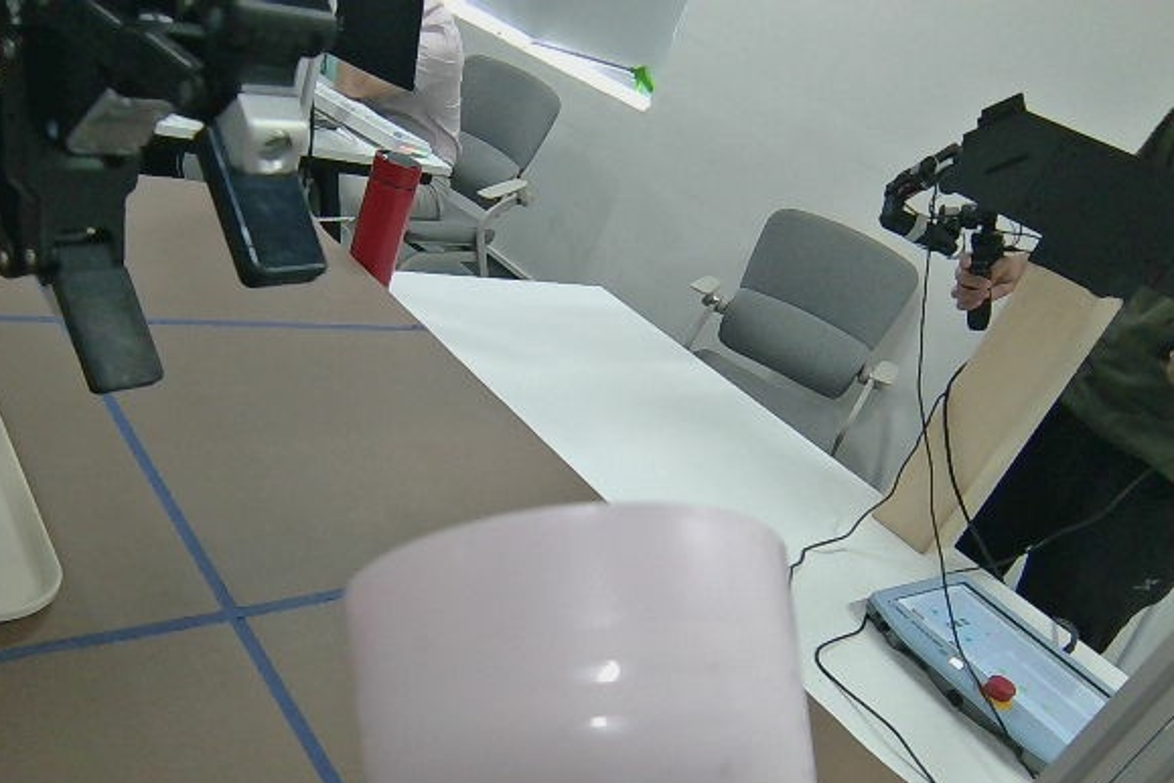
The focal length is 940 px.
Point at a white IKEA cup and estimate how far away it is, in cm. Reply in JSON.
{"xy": [591, 781], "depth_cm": 11.4}
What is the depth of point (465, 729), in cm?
11.8
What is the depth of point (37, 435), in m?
0.701
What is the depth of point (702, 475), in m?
1.282
